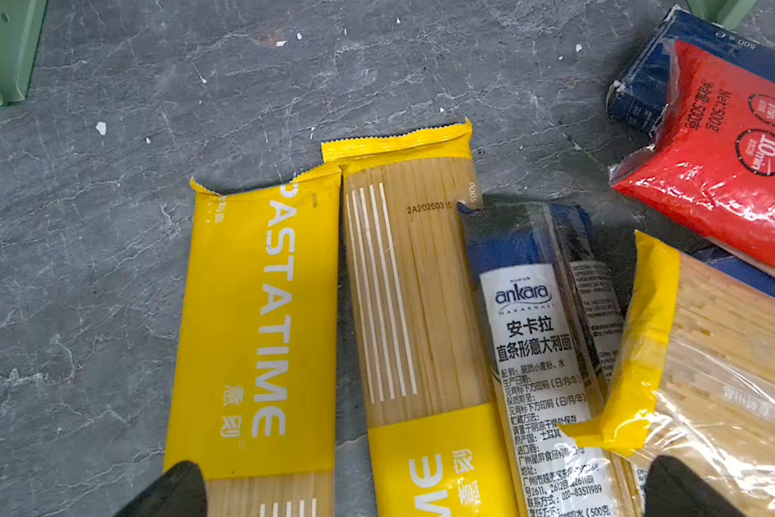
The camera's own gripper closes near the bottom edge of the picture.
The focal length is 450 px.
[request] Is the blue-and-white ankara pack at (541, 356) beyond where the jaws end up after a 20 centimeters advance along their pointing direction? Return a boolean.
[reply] false
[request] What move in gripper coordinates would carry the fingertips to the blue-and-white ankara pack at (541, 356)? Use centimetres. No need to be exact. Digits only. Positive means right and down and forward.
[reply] (+5, +5, +10)
